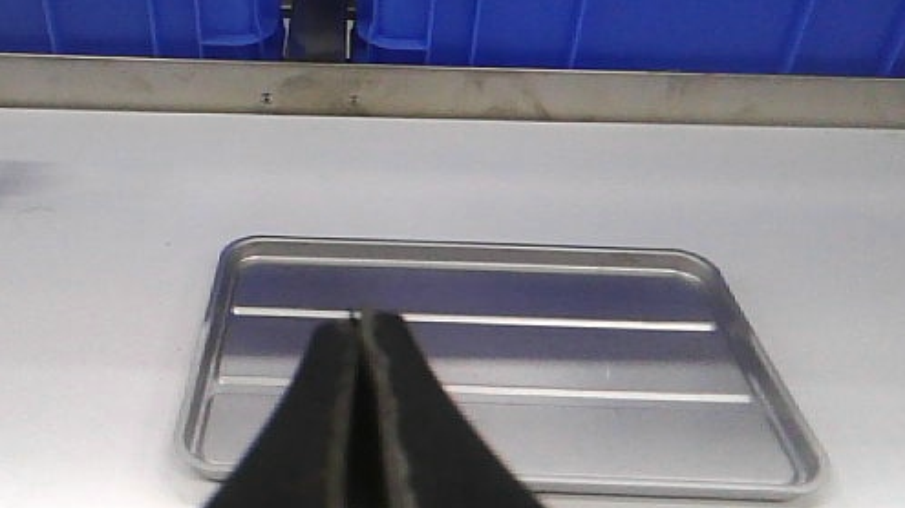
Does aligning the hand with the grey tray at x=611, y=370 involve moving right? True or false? true
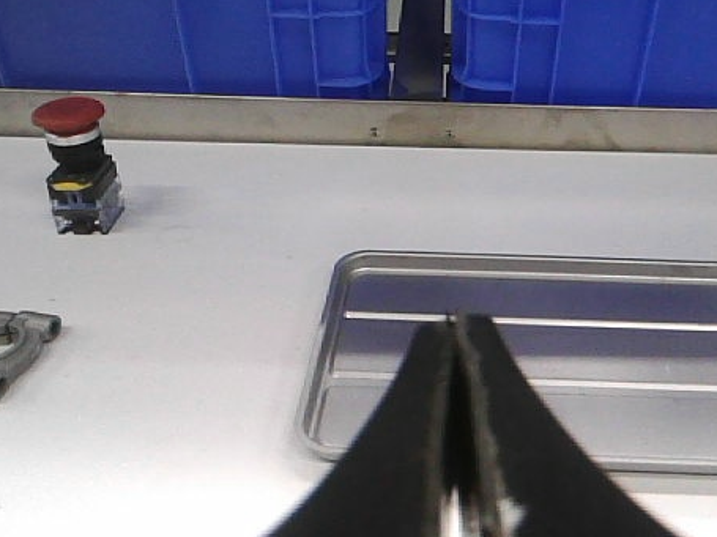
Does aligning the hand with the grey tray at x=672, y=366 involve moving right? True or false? true
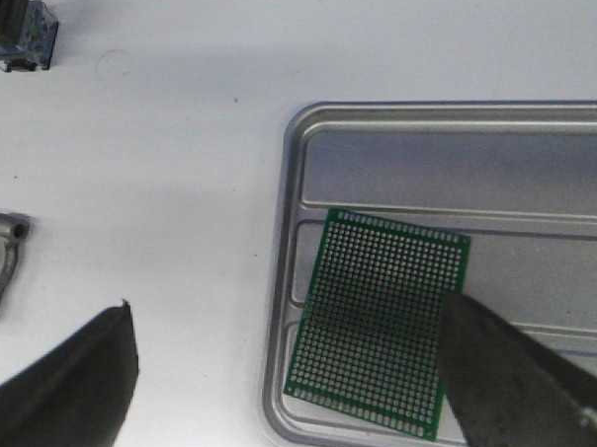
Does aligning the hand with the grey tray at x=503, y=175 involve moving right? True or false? true
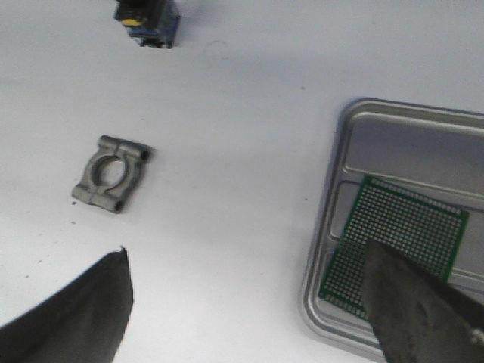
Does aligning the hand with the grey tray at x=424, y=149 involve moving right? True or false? true
